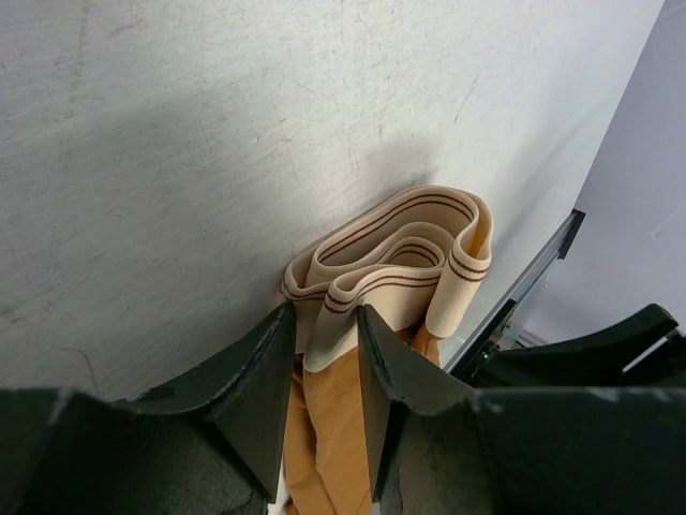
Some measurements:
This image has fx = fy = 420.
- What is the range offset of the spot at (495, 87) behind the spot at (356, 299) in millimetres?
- Relative to the camera, the spot at (495, 87) is deeper than the spot at (356, 299) by 67 mm.
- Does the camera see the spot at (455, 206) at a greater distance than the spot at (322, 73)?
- Yes.
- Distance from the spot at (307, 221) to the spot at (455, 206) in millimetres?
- Straight-line distance, the spot at (455, 206) to the spot at (307, 221): 60 mm.
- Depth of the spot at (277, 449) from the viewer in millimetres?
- The estimated depth of the spot at (277, 449) from the camera is 107 mm.
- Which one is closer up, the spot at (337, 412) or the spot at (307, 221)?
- Depth-wise, of the spot at (337, 412) and the spot at (307, 221), the nearer is the spot at (307, 221).
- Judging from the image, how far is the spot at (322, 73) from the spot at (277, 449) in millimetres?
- The distance from the spot at (322, 73) to the spot at (277, 449) is 100 mm.
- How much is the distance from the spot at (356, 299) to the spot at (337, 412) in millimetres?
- As the crow flies, the spot at (356, 299) to the spot at (337, 412) is 66 mm.
